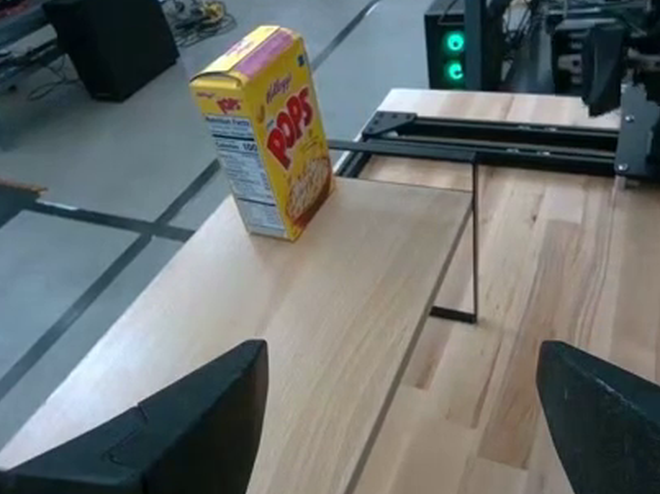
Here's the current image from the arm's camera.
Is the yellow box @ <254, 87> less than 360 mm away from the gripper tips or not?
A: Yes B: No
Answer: A
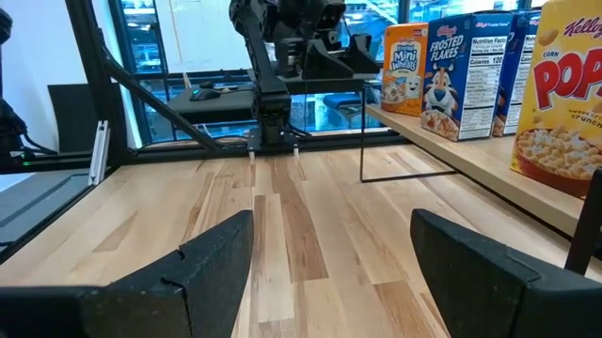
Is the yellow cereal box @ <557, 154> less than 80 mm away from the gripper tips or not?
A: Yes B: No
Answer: B
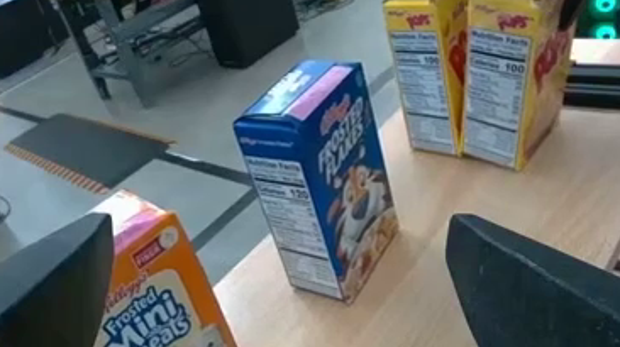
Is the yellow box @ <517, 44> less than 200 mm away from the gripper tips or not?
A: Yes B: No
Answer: B
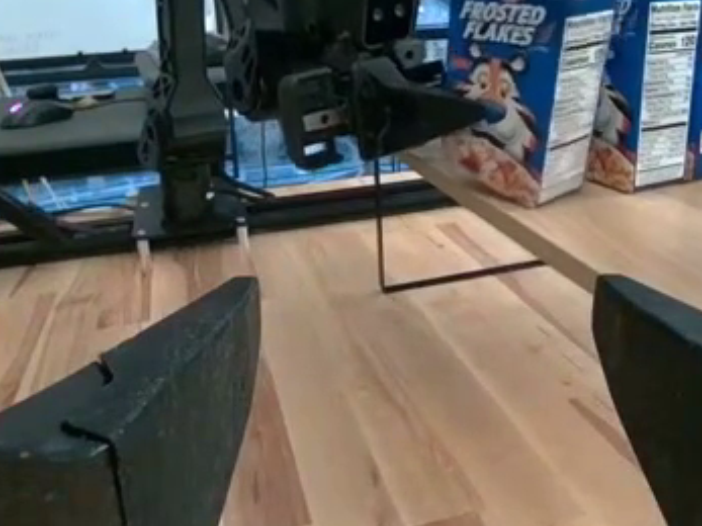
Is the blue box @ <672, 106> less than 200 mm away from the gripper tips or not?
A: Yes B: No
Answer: B
